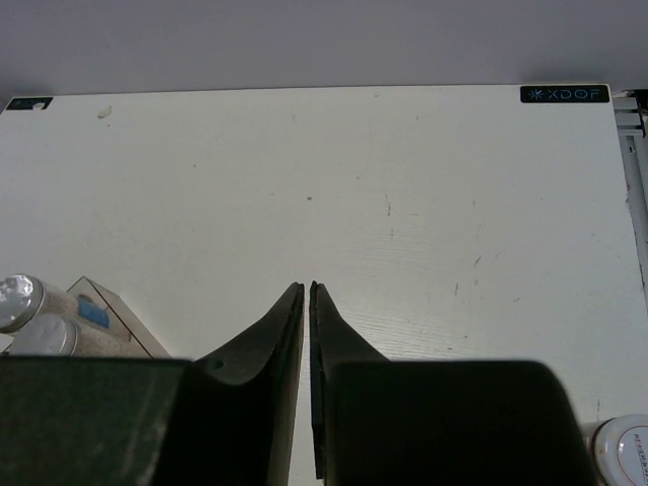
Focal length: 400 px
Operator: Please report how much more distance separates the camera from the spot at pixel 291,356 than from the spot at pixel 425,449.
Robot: about 2.2 inches
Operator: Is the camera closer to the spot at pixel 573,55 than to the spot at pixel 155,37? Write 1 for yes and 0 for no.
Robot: 1
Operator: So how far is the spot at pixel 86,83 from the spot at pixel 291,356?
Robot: about 34.5 inches
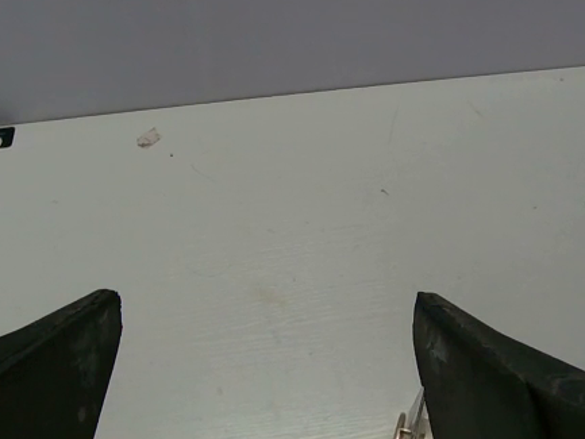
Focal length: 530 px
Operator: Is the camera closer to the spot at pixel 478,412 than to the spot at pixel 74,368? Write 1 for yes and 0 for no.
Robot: 1
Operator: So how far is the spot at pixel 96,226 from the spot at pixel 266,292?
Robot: about 7.3 inches
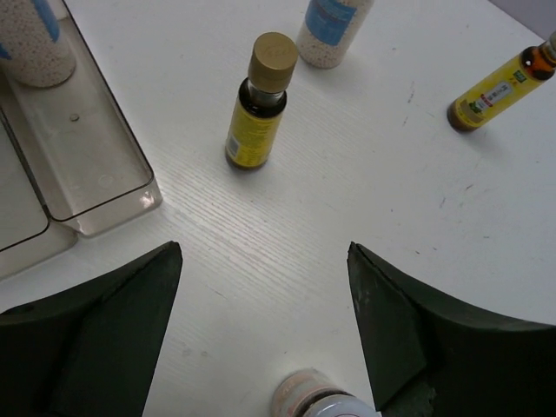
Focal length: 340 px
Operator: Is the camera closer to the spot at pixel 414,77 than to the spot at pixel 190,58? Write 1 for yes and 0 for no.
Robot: 0
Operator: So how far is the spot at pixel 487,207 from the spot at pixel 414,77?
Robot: about 7.1 inches
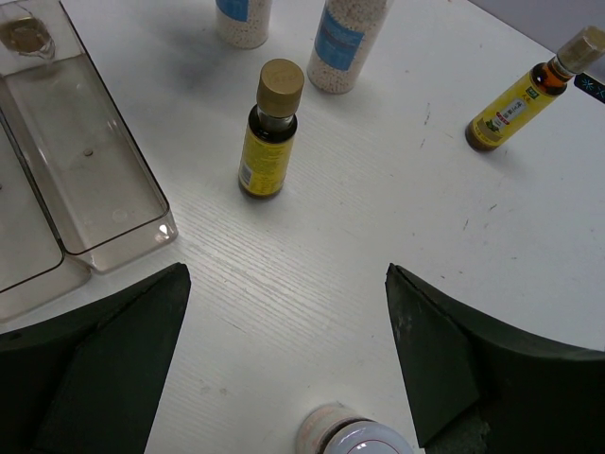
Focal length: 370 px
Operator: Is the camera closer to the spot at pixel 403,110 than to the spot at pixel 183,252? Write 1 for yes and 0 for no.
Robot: 0
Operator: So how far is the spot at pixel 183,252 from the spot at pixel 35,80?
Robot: about 8.9 inches
